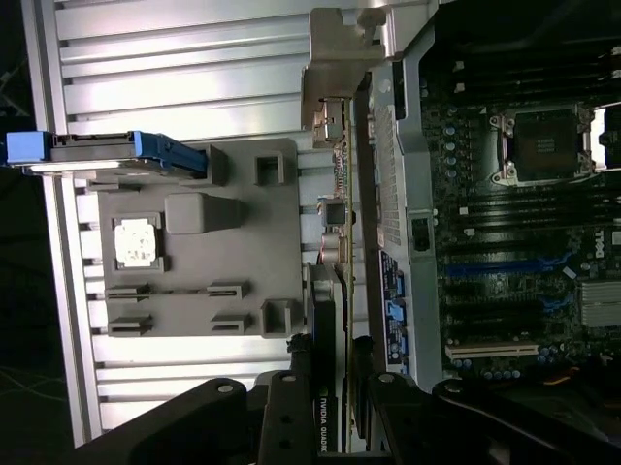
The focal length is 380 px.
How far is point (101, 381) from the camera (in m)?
0.44
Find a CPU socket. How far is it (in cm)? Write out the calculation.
Pixel: (544, 142)
Edge pixels: (497, 148), (589, 142)
Apparent size = √((589 − 497)² + (148 − 142)²) = 92 px
Actual size ≈ 8.5 cm
Distance from the camera = focal length × actual size ÷ apparent size = 380 × 8.5 ÷ 92 = 35.1 cm
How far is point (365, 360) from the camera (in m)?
0.13
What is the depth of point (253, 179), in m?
0.36
